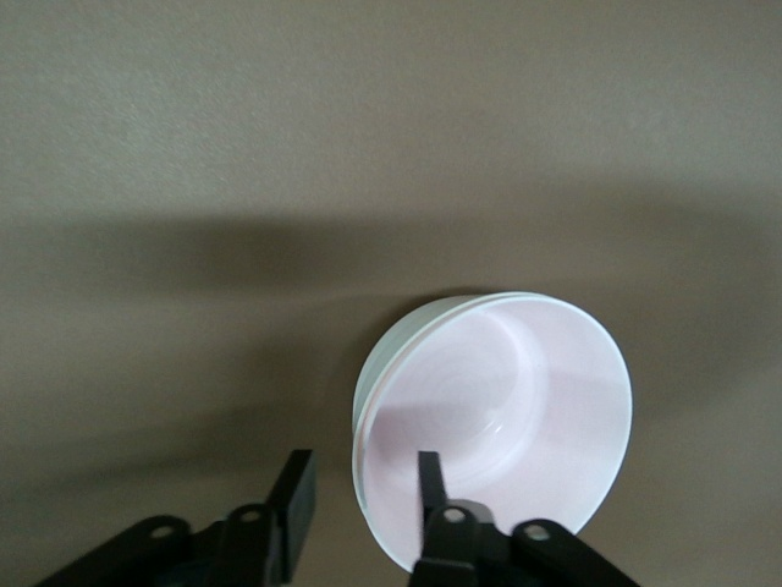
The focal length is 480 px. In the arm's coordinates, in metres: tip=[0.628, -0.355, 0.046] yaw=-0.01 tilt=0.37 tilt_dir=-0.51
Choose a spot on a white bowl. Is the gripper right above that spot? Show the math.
White bowl: at (508, 384)
Spot straight below the gripper: (364, 476)
Gap right in the image ≈ 0.080 m
Gap up in the image ≈ 0.006 m
Image right, in the arm's axes = (cos(yaw), sin(yaw)) = (cos(-0.01), sin(-0.01)) = (1.000, -0.010)
Image up, in the arm's axes = (-sin(yaw), cos(yaw)) = (0.010, 1.000)
Move = gap right × image right + gap up × image up = 0.080 × (1.000, -0.010) + 0.006 × (0.010, 1.000) = (0.080, 0.005) m
New position = tip + move = (0.628, -0.355) + (0.080, 0.005) = (0.708, -0.350) m
Length of the move = √(0.080² + 0.005²) = 0.080 m
Lined up (within 0.02 m)? 0.080 ≥ 0.02, so no
